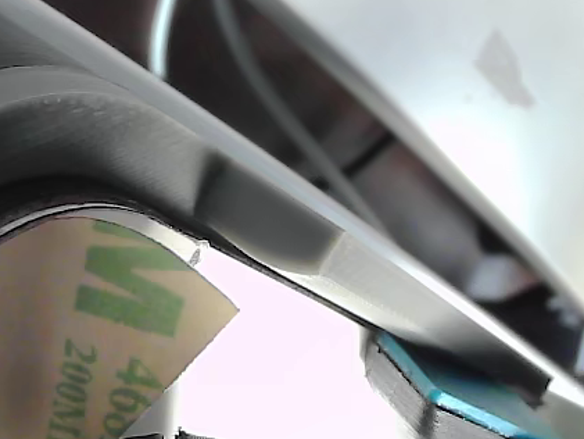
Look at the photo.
(1) Which has more distance from the camera: the point at x=348, y=74 or the point at x=554, y=154?
A) the point at x=554, y=154
B) the point at x=348, y=74
Solution: A
(2) I'm trying to tell which is farther from the camera, the point at x=142, y=143 or the point at x=468, y=114.
A) the point at x=468, y=114
B) the point at x=142, y=143
Solution: A
(3) How far away from the viewer does the point at x=452, y=213 sit?
A) 0.099 meters
B) 0.196 meters
C) 0.385 meters
D) 0.760 meters
Solution: C
(4) What's the range from the camera to the point at x=498, y=170?
A) 0.603 meters
B) 0.393 meters
Solution: B
(5) Find the depth of the point at x=416, y=90.
A) 0.626 meters
B) 0.332 meters
C) 1.179 meters
D) 2.221 meters
Solution: B
(6) I need the actual distance from the point at x=416, y=90 to the point at x=498, y=170, not the on-screen one.
A) 0.143 meters
B) 0.262 meters
C) 0.078 meters
Solution: C
(7) How far apart are the point at x=452, y=213 and the point at x=142, y=143 in real space, point to point?
A) 0.281 meters
B) 0.176 meters
Solution: A
(8) how far is it the point at x=468, y=114 to the point at x=348, y=74
A) 0.072 meters
B) 0.120 meters
Solution: A
